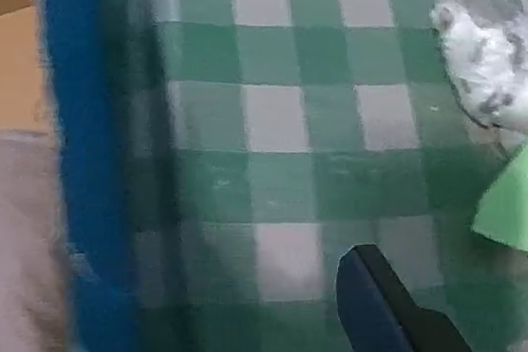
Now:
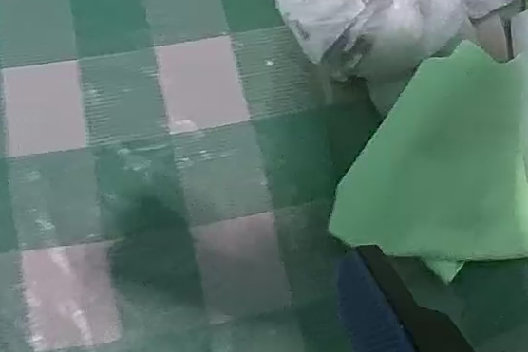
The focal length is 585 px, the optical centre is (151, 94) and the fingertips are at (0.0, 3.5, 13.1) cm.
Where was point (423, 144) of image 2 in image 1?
out of view
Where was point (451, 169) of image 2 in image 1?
out of view
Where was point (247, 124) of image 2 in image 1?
[417, 150]
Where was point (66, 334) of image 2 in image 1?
[283, 291]
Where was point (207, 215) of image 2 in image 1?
[388, 212]
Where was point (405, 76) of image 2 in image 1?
out of view
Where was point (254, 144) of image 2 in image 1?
[420, 164]
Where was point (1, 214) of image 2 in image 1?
[242, 194]
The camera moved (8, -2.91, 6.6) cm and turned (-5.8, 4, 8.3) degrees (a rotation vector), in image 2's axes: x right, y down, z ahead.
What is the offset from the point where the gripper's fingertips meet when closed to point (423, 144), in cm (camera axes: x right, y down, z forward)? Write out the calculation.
Same point in image 1: out of view, so can't triangulate
Depth by eye ~ 17.1 cm
Right of the camera ~ 8.6 cm
Down from the camera ~ 1.6 cm
From the fingertips = (right, down, depth) - fingertips = (8.6, 1.6, 17.1) - (0.0, 3.5, 13.1) = (8.6, -1.9, 4.0) cm
Between the fingers? no
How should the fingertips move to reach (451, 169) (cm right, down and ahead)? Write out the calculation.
Same point in image 1: out of view, so can't triangulate
Depth by eye ~ 17.4 cm
Right of the camera ~ 9.9 cm
Down from the camera ~ 2.5 cm
From the fingertips = (right, down, depth) - fingertips = (9.9, 2.5, 17.4) - (0.0, 3.5, 13.1) = (9.9, -1.0, 4.3) cm
Between the fingers? no
